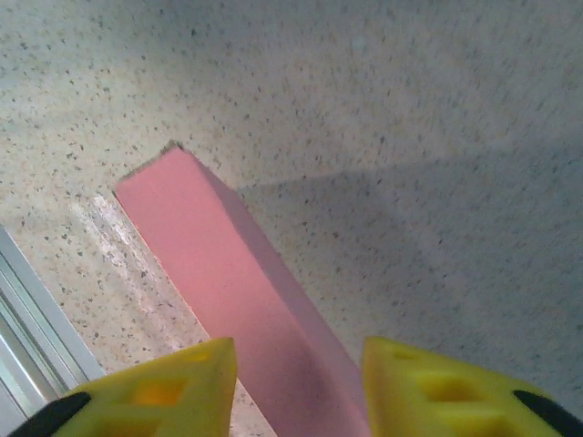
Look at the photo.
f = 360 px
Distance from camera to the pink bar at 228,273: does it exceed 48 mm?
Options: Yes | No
Yes
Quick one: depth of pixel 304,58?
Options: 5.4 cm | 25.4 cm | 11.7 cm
25.4 cm
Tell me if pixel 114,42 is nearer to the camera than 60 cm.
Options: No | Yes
Yes
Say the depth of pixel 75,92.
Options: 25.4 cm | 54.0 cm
25.4 cm
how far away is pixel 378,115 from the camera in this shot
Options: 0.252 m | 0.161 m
0.252 m
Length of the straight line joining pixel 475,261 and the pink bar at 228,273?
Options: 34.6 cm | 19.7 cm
19.7 cm
